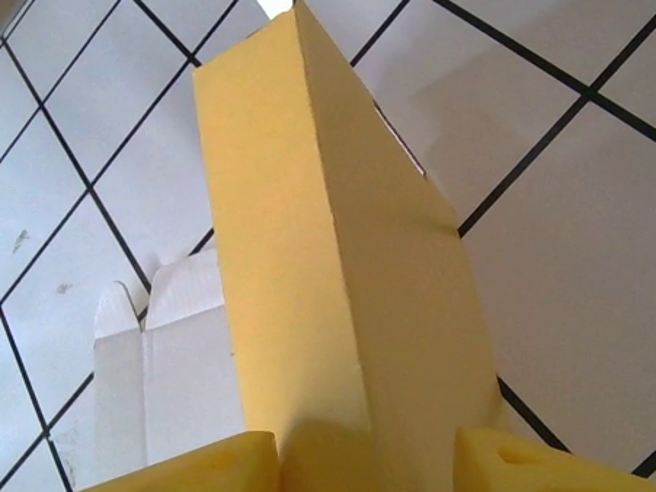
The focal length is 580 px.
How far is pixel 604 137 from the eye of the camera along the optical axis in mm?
203

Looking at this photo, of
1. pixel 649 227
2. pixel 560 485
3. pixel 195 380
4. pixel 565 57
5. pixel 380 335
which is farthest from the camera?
pixel 195 380

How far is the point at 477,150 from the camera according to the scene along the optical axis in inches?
8.95

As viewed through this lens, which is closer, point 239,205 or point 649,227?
point 239,205

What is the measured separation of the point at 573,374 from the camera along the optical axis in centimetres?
18.9

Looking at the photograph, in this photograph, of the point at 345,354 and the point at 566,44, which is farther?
the point at 566,44

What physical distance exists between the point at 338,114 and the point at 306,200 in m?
0.027

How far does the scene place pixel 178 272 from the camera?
0.296 m

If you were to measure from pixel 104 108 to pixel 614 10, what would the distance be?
0.966 feet

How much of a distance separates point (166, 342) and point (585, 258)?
7.80 inches

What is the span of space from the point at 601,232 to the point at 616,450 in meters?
0.072

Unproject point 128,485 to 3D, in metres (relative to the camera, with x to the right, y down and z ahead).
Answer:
(-0.025, 0.030, 0.074)

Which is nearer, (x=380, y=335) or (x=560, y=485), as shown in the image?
(x=560, y=485)

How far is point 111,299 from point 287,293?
0.249 m

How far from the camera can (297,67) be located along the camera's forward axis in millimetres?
106

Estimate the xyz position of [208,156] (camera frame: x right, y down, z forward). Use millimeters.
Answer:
(-23, -17, 111)

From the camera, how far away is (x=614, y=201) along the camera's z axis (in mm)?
195

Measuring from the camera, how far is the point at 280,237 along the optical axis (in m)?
0.099

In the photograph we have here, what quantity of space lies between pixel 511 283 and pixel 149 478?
16.1 centimetres

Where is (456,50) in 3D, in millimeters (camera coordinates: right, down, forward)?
(55, -84, 244)

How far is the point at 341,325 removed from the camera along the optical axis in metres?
0.090

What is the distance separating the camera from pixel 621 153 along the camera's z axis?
0.650 ft

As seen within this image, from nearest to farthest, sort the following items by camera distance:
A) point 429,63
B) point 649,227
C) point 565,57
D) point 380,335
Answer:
point 380,335 < point 649,227 < point 565,57 < point 429,63
